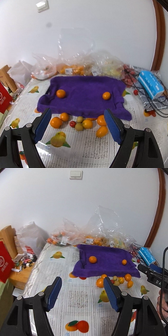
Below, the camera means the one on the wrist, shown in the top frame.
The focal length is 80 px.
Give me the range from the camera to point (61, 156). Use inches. Roughly 6.7 in.
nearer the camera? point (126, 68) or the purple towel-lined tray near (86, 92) The purple towel-lined tray near (86, 92).
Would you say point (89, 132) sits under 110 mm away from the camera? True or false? False.
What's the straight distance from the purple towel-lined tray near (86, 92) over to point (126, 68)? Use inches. Roughly 11.6 in.
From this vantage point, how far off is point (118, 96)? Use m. Roughly 0.303 m.
